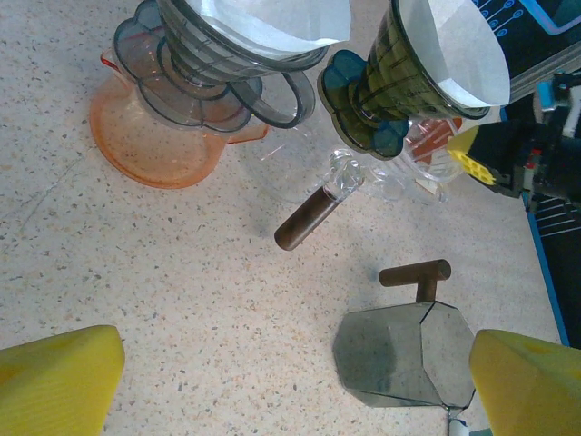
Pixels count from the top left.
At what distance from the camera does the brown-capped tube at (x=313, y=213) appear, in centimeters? The range from the camera to the brown-capped tube at (x=313, y=213) is 27.8 cm.
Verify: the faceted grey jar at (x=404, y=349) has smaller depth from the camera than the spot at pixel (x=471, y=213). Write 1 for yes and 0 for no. 1
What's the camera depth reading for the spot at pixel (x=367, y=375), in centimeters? The spot at pixel (x=367, y=375) is at a depth of 30.6 cm.
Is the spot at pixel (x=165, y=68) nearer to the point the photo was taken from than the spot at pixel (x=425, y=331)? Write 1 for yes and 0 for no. 1
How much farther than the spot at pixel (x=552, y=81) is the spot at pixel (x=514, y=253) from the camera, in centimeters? In this image, the spot at pixel (x=514, y=253) is behind the spot at pixel (x=552, y=81) by roughly 28.5 cm.
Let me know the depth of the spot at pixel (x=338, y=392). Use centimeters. Measured from the camera, the spot at pixel (x=338, y=392) is 32.4 cm away.
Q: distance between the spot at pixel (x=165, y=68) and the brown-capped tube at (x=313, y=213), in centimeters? As the crow flies, the spot at pixel (x=165, y=68) to the brown-capped tube at (x=313, y=213) is 14.4 cm.
